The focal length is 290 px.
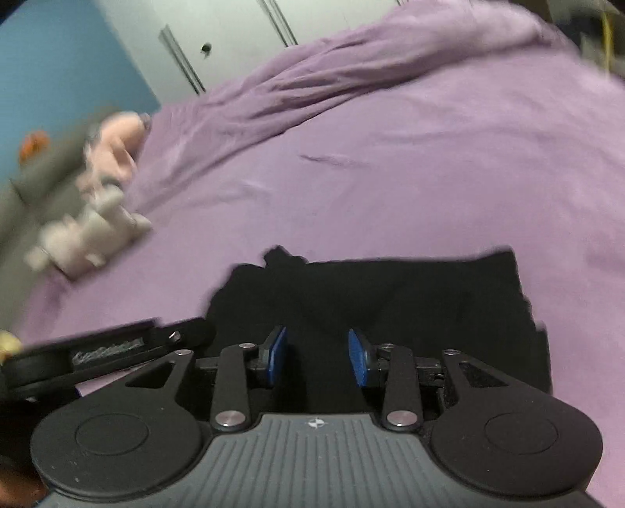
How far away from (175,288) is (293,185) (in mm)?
219

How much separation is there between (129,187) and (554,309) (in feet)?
3.53

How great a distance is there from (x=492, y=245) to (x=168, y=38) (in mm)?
2476

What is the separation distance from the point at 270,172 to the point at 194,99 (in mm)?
874

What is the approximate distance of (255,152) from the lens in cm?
61.0

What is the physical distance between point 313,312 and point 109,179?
1.02 m

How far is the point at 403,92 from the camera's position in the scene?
48.3cm

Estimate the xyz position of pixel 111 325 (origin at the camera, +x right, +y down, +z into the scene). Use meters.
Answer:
(-0.338, 0.100, 0.387)

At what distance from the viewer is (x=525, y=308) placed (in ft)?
0.38

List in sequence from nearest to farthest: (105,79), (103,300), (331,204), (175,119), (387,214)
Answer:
(387,214) → (331,204) → (103,300) → (175,119) → (105,79)

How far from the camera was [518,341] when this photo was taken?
0.348 ft

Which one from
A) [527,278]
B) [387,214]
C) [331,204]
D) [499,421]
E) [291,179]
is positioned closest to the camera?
[499,421]

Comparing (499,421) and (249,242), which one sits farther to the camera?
(249,242)

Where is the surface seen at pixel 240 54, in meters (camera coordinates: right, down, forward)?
(-0.532, -1.487, 1.614)

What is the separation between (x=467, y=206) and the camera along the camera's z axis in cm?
22.7

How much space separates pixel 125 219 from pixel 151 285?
0.29 meters

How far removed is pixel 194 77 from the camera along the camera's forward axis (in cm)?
175.3

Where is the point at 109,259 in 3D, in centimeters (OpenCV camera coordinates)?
(-51.1, -1.3, 58.9)

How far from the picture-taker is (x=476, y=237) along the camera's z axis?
20.2 cm

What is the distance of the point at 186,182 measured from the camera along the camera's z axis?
2.325 feet

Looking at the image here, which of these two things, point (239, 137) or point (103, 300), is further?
point (239, 137)

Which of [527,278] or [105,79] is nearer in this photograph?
[527,278]

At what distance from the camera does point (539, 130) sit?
9.28 inches
